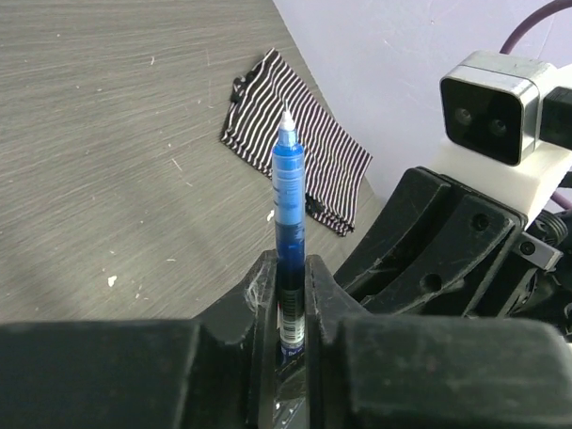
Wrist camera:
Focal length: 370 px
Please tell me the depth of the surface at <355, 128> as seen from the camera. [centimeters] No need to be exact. 76 cm
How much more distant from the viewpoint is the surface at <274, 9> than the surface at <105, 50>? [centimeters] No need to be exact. 26 cm
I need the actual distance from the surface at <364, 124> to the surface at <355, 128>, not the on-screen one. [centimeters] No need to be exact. 2 cm
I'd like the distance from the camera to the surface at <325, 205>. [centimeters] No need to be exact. 59 cm
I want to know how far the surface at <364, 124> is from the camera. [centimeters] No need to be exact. 75 cm
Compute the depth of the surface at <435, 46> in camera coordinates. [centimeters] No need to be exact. 62 cm
